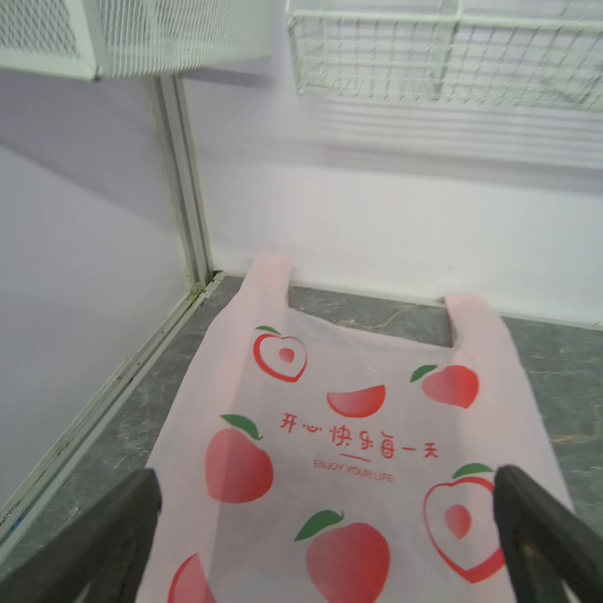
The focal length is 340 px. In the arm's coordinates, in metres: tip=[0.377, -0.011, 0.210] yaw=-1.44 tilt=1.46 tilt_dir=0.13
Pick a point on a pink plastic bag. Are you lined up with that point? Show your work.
Pink plastic bag: pixel (337, 438)
Where the gripper would land if lowered straight down: below the image
Gap right in the image ≈ 0.031 m
Gap up in the image ≈ 0.152 m
Image right, in the arm's axes = (cos(yaw), sin(yaw)) = (cos(-1.44), sin(-1.44)) = (0.130, -0.991)
Image up, in the arm's axes = (-sin(yaw), cos(yaw)) = (0.991, 0.130)
Move = gap right × image right + gap up × image up = 0.031 × (0.130, -0.991) + 0.152 × (0.991, 0.130) = (0.155, -0.011) m
Target = tip + move = (0.377, -0.011) + (0.155, -0.011) = (0.532, -0.022) m
Distance to move = √(0.155² + (-0.011)²) = 0.155 m
Lined up (within 0.02 m)? 0.155 ≥ 0.02, so no
